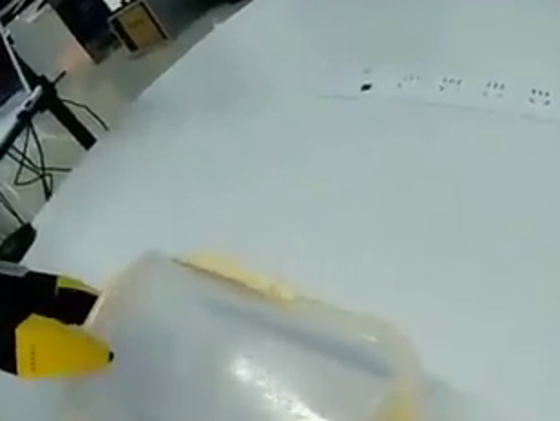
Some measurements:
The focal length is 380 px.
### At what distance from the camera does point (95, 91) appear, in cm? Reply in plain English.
It's roughly 408.5 cm from the lens.

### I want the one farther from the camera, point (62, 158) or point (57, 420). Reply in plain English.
Point (62, 158) sits farther back.

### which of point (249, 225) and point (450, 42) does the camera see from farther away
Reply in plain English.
Point (450, 42) is farther.

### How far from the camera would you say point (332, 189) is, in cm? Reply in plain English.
I'd estimate 28.6 cm.

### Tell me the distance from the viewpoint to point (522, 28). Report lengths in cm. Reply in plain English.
33.8 cm, roughly.

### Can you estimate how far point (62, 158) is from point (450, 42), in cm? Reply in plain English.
They're about 306.3 cm apart.

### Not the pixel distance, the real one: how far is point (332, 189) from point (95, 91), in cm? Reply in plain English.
Close to 466.2 cm.

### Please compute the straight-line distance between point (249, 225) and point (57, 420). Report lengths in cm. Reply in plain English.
I'd say 24.6 cm.

